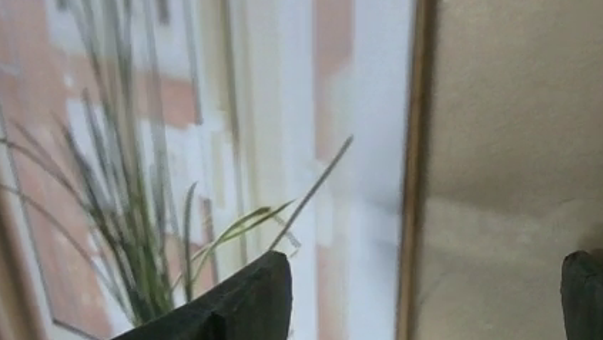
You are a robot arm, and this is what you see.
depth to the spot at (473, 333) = 16.7 cm
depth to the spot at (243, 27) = 17.3 cm
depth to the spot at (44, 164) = 25.4 cm
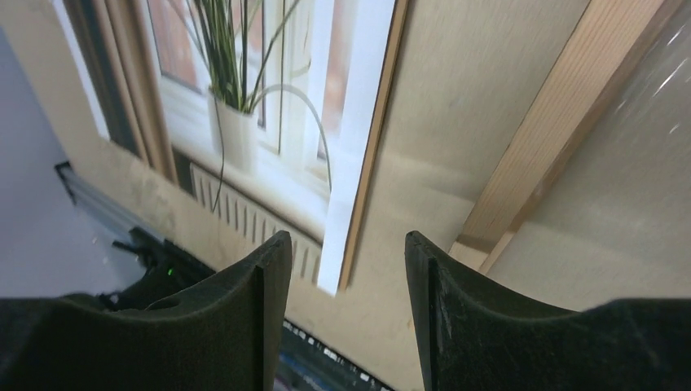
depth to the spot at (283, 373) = 38.8 cm
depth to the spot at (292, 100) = 18.8 cm
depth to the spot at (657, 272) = 13.0 cm
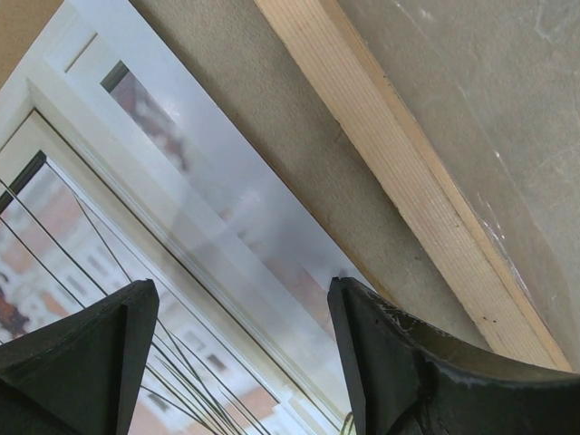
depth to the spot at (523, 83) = 12.7 cm
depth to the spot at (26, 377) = 6.6 cm
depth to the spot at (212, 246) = 15.6 cm
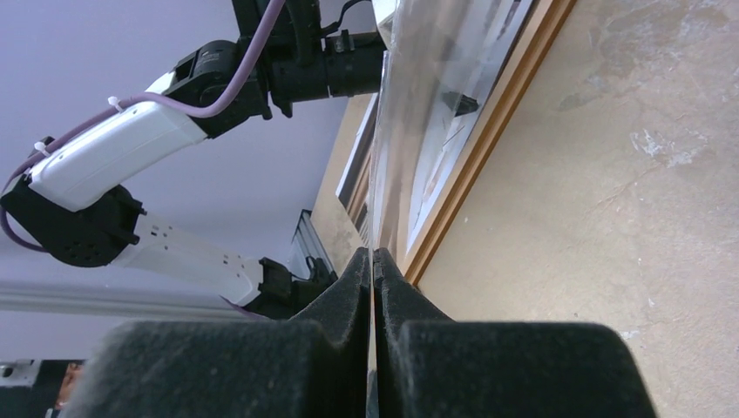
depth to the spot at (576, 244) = 29.1 cm
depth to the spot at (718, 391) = 20.3 cm
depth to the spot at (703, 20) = 24.1 cm
